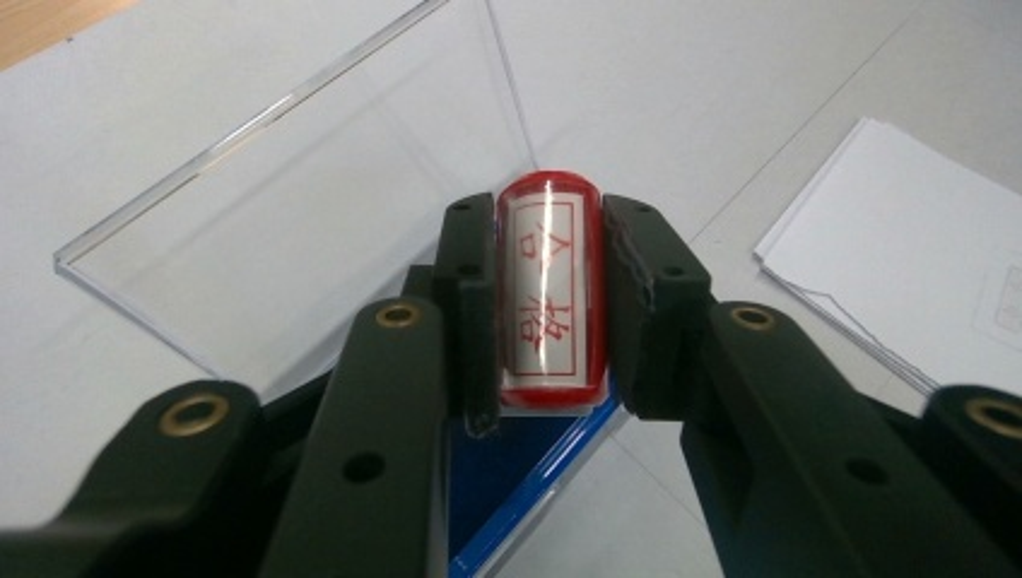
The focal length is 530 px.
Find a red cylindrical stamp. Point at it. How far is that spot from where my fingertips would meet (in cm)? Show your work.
Where the fingertips would meet: pixel (534, 266), depth ≈ 10.8 cm
Red cylindrical stamp: pixel (548, 205), depth ≈ 10.6 cm
Forward = object depth - fingertip depth = 10.6 - 10.8 = -0.2 cm
Right of the fingertips ≈ 0.3 cm
Down from the fingertips ≈ -1.2 cm
Straight-line distance = √(forward² + right² + down²) = √((-0.2)² + 0.3² + (-1.2)²) = 1.3 cm
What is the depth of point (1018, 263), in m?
0.22
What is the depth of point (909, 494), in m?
0.05
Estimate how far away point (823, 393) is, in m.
0.06
